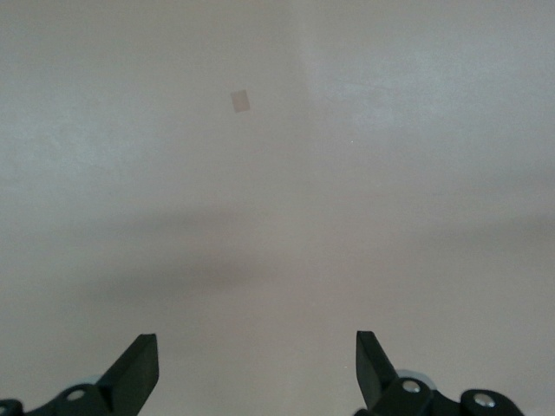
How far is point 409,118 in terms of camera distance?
49.7cm

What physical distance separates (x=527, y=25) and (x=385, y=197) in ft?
1.01

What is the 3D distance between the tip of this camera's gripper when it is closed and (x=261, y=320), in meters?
0.41

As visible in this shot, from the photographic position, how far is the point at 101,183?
52.3 cm

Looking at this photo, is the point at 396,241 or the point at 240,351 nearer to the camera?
the point at 396,241

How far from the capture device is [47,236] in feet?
1.77

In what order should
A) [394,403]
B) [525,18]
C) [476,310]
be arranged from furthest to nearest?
[476,310] → [525,18] → [394,403]

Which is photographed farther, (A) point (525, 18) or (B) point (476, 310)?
(B) point (476, 310)

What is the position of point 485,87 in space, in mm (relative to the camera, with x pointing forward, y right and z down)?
(487, 300, -182)

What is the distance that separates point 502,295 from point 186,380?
1.815ft

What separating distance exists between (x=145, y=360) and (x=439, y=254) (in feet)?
1.65

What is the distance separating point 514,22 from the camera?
470mm

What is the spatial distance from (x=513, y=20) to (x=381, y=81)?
0.20 m

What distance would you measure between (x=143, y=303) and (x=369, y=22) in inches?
22.01

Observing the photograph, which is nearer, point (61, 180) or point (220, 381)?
point (61, 180)

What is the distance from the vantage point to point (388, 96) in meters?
0.49

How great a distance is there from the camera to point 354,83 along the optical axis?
49.0 cm

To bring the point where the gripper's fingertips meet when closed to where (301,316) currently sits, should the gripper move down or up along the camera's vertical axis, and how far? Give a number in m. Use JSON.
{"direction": "down", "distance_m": 0.113}

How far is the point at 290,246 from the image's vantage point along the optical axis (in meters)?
0.54

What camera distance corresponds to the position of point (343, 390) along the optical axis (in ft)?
1.91

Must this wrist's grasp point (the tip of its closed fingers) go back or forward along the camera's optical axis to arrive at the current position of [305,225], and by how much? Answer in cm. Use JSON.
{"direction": "forward", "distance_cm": 36.6}

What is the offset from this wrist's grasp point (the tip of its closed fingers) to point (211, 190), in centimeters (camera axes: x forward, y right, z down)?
(35.9, -9.7, -9.6)

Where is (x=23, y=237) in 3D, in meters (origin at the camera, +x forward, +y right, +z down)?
(0.540, -0.416, 0.041)

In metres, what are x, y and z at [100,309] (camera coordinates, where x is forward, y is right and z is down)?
(0.562, -0.303, 0.165)

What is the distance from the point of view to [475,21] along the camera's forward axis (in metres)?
0.47

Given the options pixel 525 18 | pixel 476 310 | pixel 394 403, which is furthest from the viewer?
pixel 476 310

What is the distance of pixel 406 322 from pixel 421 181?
0.774 ft
